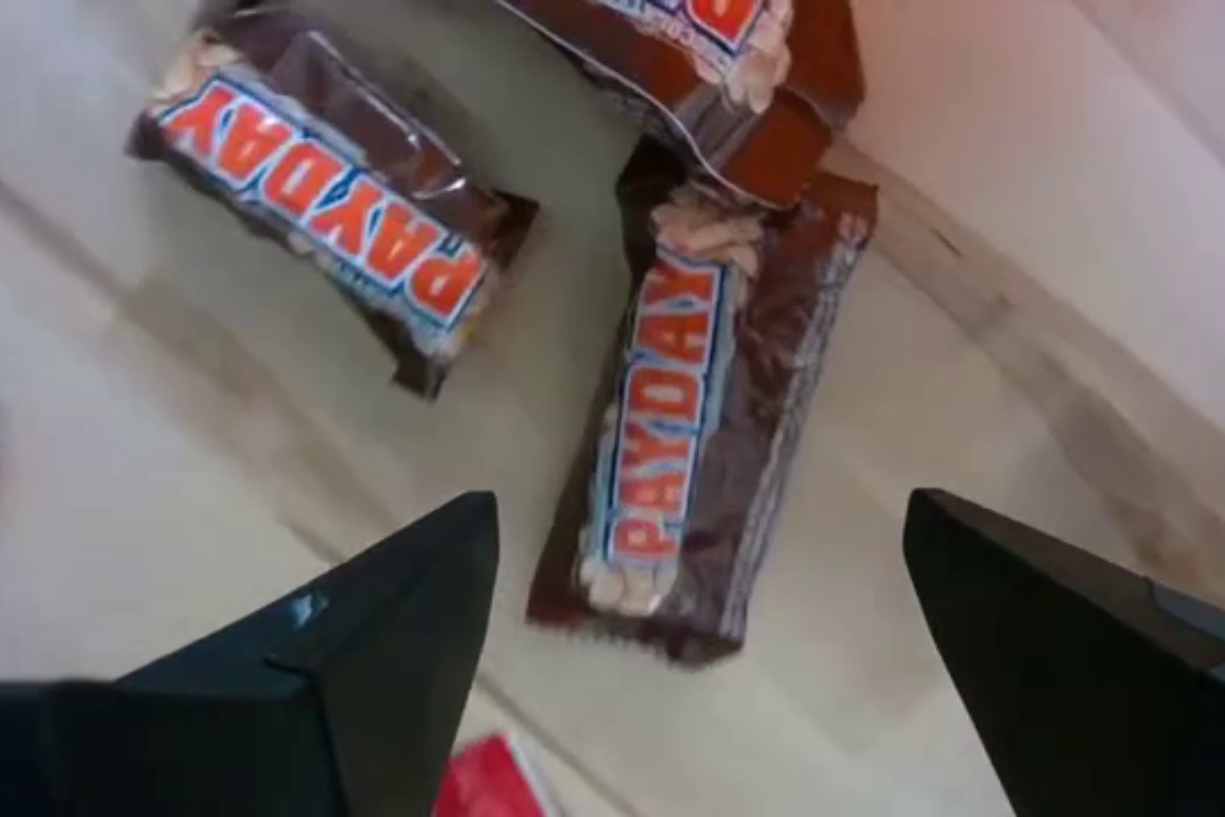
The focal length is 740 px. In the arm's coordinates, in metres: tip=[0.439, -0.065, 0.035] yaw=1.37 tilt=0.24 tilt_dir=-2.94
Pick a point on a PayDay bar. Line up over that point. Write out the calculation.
PayDay bar: at (702, 432)
Spot straight below the gripper: (725, 496)
Gap right in the image: about -0.004 m
Gap up in the image: about 0.011 m
Image right, in the arm's axes = (cos(yaw), sin(yaw)) = (cos(1.37), sin(1.37)) = (0.199, 0.980)
Image up, in the arm's axes = (-sin(yaw), cos(yaw)) = (-0.980, 0.199)
Move = gap right * image right + gap up * image up = -0.004 * (0.199, 0.980) + 0.011 * (-0.980, 0.199) = (-0.012, -0.002) m
Target = tip + move = (0.439, -0.065) + (-0.012, -0.002) = (0.427, -0.067) m
Distance to move = sqrt((-0.012)^2 + (-0.002)^2) = 0.012 m
Lined up already (within 0.02 m)? 0.012 < 0.02, so yes
